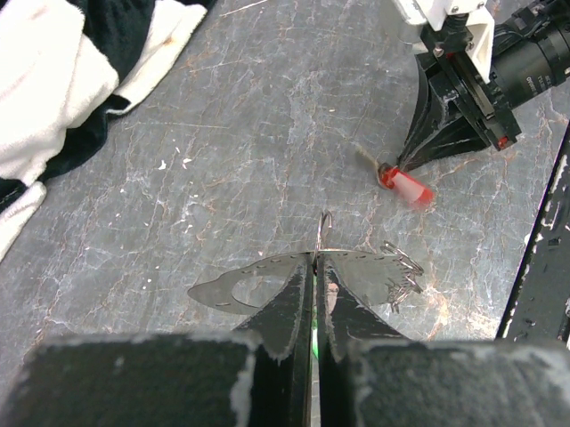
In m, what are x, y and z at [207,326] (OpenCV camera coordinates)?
(-0.066, 0.097, 0.337)

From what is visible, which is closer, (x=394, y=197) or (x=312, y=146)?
(x=394, y=197)

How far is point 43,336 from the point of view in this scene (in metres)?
0.354

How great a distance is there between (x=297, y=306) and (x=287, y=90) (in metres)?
0.362

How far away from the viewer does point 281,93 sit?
1.375 ft

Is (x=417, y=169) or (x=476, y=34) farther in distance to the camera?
(x=417, y=169)

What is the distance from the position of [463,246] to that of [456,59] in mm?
168

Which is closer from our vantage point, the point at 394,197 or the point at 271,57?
the point at 394,197

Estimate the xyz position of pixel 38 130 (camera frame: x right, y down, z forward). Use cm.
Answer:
(-21.2, -7.2, 35.1)

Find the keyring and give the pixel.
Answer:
(321, 233)

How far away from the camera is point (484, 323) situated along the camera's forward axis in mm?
306

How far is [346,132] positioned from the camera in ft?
1.282

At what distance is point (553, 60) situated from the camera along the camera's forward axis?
230 mm

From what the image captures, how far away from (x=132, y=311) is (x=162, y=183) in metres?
0.125

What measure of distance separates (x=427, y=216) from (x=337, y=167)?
0.097 m

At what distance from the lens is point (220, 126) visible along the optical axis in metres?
0.413

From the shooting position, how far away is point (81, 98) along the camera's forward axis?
1.234 feet

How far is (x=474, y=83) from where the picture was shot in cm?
23.5
